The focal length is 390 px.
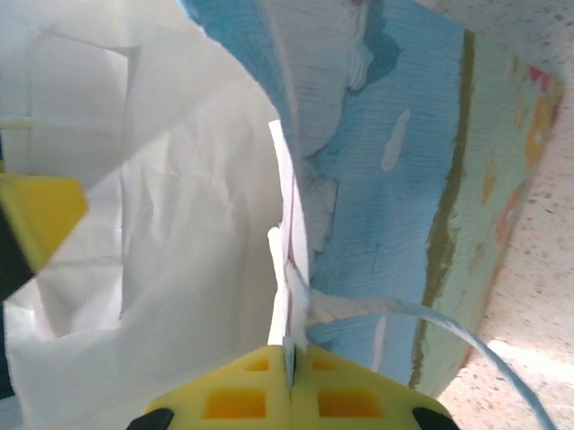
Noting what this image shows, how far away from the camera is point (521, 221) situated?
0.258 metres

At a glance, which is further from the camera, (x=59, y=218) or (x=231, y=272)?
(x=231, y=272)

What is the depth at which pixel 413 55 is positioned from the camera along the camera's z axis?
0.099 metres

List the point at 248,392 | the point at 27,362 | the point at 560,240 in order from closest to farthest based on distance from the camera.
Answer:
the point at 248,392
the point at 27,362
the point at 560,240

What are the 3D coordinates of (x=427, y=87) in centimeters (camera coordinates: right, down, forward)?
(3.9, -3.5, 10.8)

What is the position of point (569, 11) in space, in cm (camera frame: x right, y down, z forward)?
(17.1, -12.3, 23.3)

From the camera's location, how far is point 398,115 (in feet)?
0.334

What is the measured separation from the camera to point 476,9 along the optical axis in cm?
26.8

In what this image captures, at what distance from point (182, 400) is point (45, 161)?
13.9 centimetres

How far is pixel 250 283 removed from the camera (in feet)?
0.767

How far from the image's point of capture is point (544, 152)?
244 mm

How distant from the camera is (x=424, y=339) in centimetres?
16.2

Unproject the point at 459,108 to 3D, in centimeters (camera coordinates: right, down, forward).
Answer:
(5.6, -3.4, 12.4)

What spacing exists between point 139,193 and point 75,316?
0.219 ft

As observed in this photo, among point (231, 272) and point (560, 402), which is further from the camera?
point (560, 402)

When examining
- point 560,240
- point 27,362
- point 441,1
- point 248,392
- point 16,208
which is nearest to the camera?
point 248,392

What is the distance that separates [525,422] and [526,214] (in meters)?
0.148

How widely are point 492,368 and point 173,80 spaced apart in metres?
0.287

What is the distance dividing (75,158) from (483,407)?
1.043 feet

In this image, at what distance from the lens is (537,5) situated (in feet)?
0.800

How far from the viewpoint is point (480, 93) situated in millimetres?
133

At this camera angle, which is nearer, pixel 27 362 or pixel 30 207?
pixel 30 207

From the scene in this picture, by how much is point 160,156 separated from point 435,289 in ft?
0.451
